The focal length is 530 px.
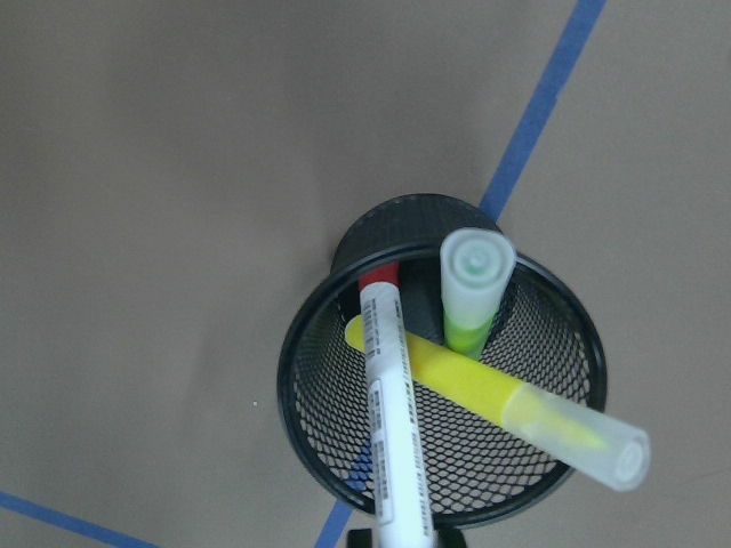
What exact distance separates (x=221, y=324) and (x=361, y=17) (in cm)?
14.5

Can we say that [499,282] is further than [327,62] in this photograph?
No

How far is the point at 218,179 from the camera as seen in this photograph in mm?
226

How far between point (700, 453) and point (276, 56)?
26.5cm

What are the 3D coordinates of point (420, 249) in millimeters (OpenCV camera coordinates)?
(15, -7, 141)

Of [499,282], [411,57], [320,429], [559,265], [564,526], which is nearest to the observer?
[499,282]

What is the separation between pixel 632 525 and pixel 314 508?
0.533ft

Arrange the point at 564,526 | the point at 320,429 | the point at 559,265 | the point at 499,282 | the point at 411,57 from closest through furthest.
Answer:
the point at 499,282, the point at 320,429, the point at 411,57, the point at 559,265, the point at 564,526

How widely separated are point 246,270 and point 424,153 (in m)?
0.093

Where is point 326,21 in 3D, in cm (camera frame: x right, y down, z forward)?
(-1.5, -9.9, 20.5)

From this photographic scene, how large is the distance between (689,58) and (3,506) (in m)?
0.392

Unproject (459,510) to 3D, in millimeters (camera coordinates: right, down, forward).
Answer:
(31, 76, 172)

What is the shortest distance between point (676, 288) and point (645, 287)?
13mm

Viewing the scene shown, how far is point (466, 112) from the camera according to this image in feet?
0.696

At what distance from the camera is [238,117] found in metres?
0.218

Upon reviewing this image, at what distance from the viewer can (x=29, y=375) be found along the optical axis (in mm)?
261

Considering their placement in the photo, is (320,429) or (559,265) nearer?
(320,429)

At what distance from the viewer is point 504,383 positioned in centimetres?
15.5

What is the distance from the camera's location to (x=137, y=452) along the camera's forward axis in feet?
0.890

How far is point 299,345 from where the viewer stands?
15.1 centimetres

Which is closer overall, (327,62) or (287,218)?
(327,62)

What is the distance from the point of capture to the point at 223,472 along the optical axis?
272 mm

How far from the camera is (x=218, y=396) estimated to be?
25.9cm
